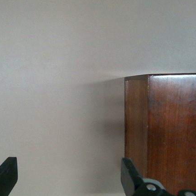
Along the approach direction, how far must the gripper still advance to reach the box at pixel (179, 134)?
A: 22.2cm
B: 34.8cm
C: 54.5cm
A: 22.2cm
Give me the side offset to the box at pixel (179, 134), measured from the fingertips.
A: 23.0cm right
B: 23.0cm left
A: 23.0cm right
